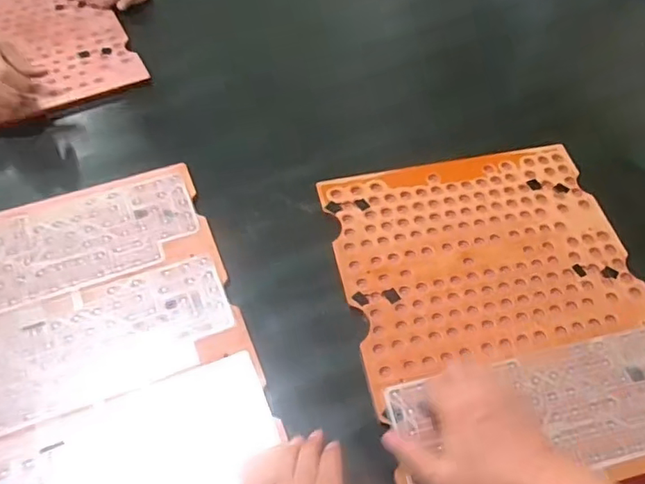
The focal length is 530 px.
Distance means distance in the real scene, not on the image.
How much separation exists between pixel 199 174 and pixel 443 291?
0.314m

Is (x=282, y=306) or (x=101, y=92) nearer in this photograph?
(x=282, y=306)

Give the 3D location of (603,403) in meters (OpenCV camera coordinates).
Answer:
(0.264, 0.151, 0.468)

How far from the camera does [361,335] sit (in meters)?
0.518

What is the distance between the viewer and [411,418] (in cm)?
46.6

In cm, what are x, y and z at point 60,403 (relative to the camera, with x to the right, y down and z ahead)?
(-22.8, 14.3, 48.8)

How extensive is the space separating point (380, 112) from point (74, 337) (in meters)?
1.146

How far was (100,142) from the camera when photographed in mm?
683

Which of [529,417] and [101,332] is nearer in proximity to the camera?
[529,417]

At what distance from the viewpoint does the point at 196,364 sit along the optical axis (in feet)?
1.639

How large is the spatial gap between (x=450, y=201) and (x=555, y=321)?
180mm

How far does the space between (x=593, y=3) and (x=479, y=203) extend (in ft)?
2.386

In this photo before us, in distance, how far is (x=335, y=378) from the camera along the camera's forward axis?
499mm

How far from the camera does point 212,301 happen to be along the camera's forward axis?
53.9 centimetres

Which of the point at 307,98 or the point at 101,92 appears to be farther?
the point at 307,98

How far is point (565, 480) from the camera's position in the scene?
1.094ft

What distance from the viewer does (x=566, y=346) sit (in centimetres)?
50.3

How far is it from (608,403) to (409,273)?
22.8cm

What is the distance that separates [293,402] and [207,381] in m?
0.080

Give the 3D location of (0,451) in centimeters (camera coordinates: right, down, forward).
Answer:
(-26.6, 17.7, 46.6)

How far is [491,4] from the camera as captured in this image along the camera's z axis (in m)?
1.280

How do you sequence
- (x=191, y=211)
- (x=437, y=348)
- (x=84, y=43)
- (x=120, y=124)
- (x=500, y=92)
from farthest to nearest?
1. (x=500, y=92)
2. (x=84, y=43)
3. (x=120, y=124)
4. (x=191, y=211)
5. (x=437, y=348)

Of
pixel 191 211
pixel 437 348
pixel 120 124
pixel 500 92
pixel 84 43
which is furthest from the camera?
pixel 500 92
